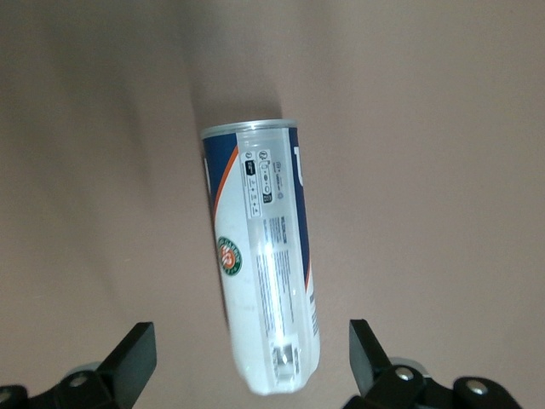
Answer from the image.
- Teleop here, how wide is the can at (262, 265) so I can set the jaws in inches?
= 2.9
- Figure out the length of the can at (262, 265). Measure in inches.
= 8.4
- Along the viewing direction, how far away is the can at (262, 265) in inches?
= 9.8
